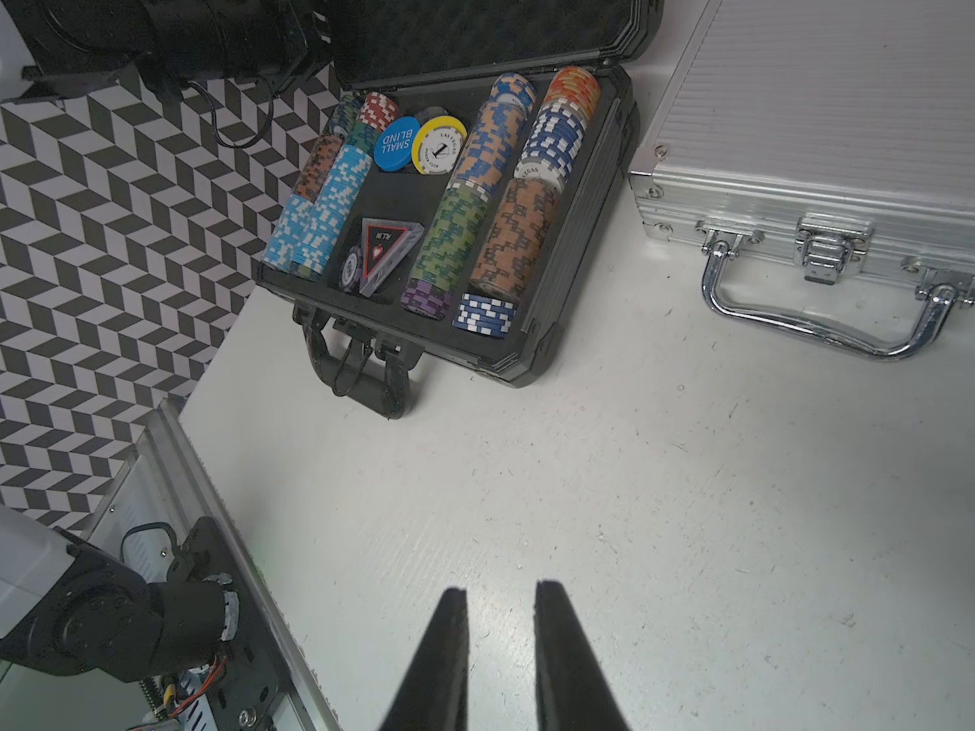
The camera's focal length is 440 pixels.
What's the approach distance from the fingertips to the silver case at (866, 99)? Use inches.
6.4 in.

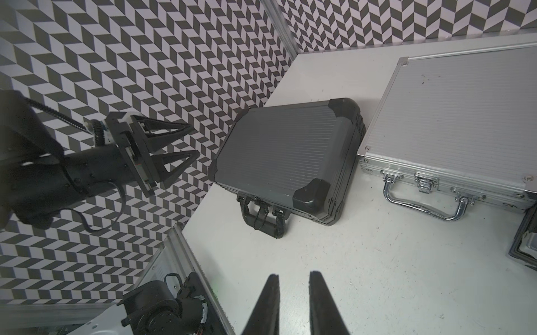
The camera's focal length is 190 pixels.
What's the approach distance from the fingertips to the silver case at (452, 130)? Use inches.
7.3 in.

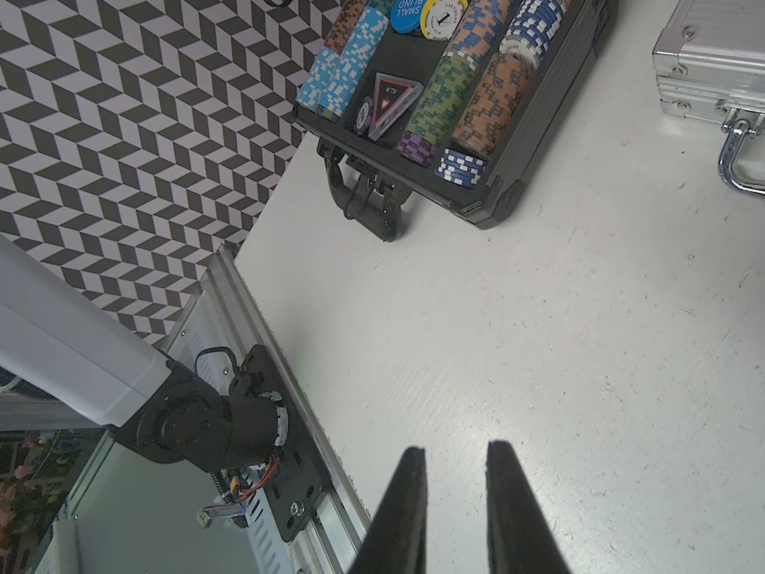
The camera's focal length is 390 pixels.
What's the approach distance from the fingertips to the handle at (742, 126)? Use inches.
6.8 in.

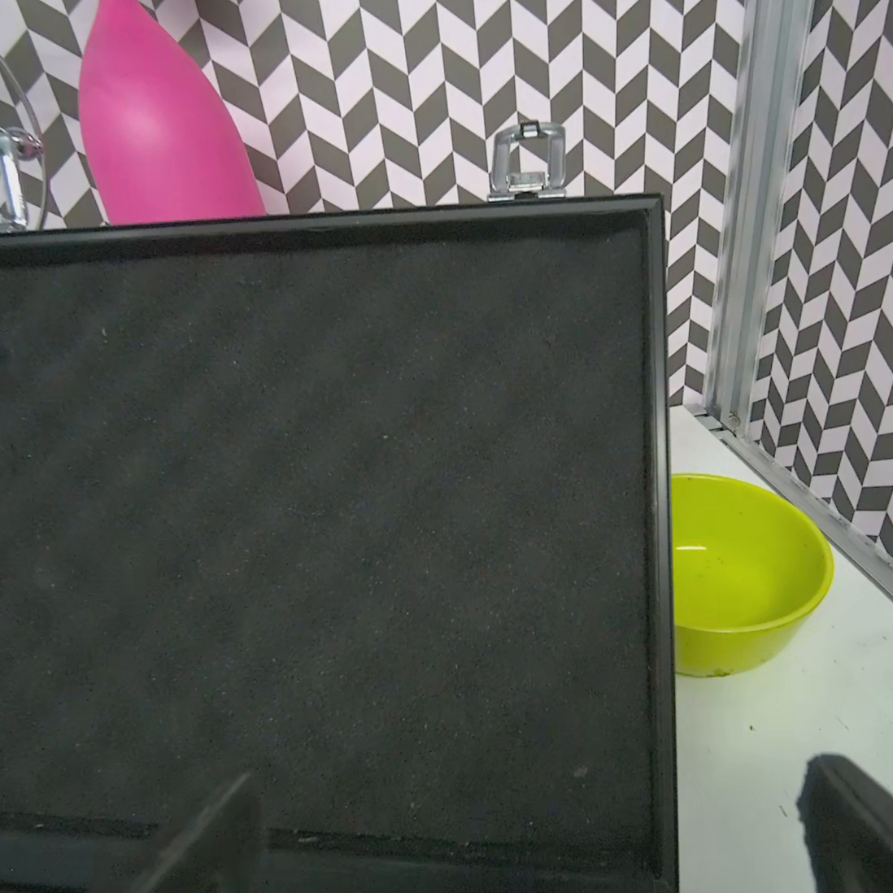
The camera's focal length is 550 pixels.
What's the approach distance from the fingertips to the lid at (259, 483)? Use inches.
4.2 in.

